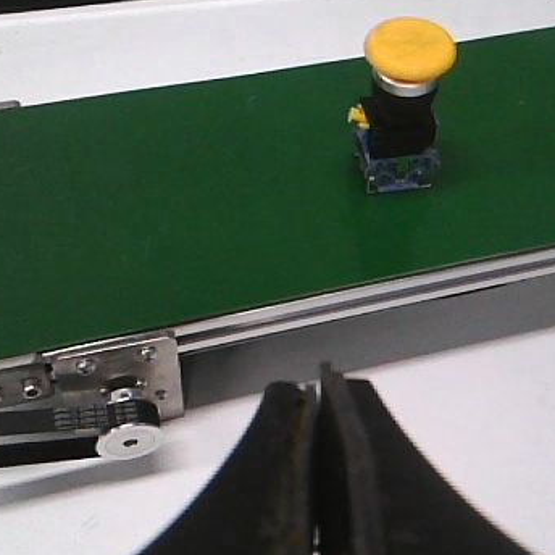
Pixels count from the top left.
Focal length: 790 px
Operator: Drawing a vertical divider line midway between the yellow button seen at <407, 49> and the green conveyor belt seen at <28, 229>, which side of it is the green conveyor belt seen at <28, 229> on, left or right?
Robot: left
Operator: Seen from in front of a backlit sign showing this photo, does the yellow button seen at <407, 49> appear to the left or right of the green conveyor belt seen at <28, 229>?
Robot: right
